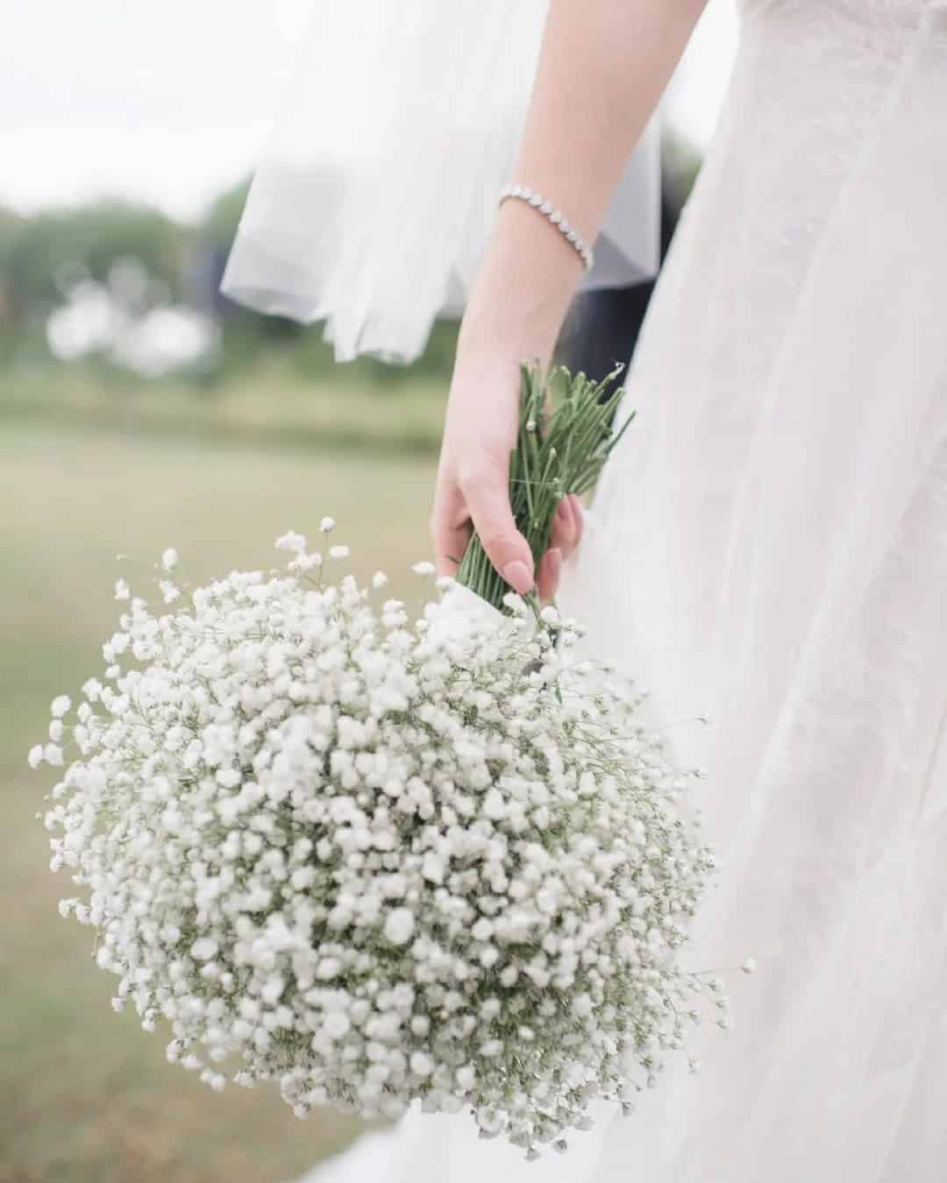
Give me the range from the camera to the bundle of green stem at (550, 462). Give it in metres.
0.937
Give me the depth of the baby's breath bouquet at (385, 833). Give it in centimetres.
74.9
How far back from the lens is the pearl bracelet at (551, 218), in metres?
0.938
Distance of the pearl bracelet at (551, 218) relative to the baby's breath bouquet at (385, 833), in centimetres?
35.2
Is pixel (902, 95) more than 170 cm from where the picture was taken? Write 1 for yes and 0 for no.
0
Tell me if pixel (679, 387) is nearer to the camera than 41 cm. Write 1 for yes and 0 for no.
0
